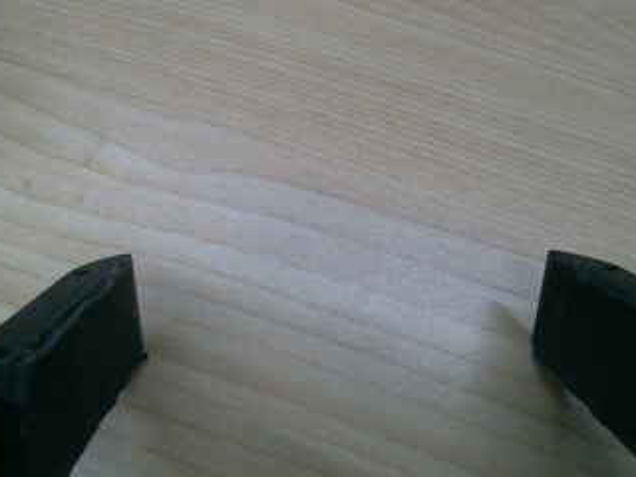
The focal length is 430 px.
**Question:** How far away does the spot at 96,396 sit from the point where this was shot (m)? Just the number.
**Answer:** 0.068

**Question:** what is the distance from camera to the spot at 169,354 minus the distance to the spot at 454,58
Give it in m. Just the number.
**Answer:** -0.047

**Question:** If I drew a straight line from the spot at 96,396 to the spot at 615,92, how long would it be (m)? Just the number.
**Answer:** 0.162

